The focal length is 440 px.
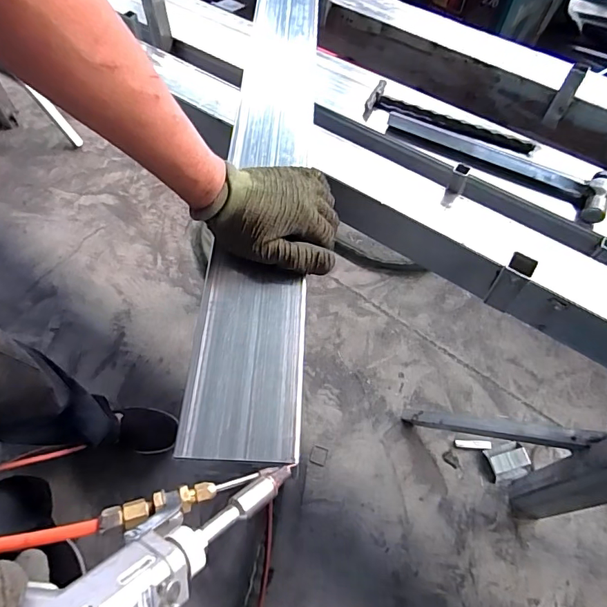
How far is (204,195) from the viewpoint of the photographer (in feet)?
1.325

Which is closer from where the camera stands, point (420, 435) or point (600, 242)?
point (600, 242)

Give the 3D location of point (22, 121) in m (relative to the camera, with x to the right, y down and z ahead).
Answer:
(-1.104, -0.716, 1.699)

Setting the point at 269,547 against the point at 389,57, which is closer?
the point at 389,57

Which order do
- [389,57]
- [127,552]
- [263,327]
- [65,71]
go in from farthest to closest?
1. [389,57]
2. [263,327]
3. [65,71]
4. [127,552]

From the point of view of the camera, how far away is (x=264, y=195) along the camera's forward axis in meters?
0.423

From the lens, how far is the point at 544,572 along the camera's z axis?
102.1cm

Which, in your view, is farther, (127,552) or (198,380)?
(198,380)

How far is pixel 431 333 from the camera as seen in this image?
4.304ft

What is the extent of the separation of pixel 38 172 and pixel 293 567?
5.021 ft

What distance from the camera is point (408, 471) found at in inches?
44.20

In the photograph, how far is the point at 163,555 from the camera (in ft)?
0.805

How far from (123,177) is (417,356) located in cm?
118.7

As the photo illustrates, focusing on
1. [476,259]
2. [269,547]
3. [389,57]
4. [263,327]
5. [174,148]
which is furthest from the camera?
[269,547]

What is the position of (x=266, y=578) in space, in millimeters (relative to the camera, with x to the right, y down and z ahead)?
(-81, 604, 1000)

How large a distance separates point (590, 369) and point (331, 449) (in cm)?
75.9

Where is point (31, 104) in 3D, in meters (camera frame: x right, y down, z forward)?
(-1.077, -0.787, 1.710)

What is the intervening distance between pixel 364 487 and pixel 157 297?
794 mm

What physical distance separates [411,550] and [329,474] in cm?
24.4

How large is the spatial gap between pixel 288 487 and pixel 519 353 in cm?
74.5

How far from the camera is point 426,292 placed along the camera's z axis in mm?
1377

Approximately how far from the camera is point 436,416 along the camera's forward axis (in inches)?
44.70

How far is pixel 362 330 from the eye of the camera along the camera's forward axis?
130.9 centimetres
